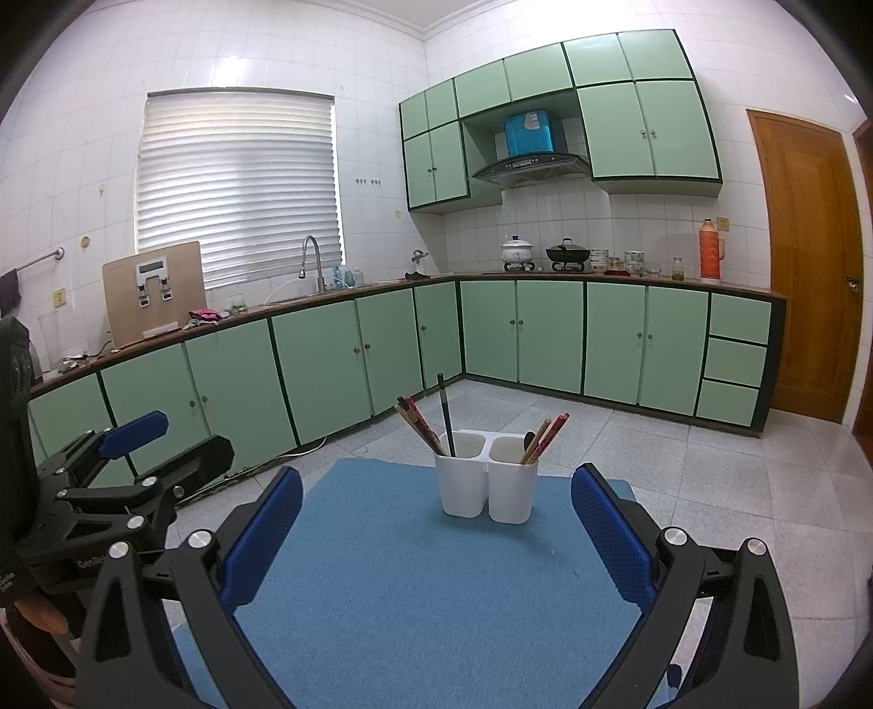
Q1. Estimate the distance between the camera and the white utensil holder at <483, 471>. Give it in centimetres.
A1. 44.8

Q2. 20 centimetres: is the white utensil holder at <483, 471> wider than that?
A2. No

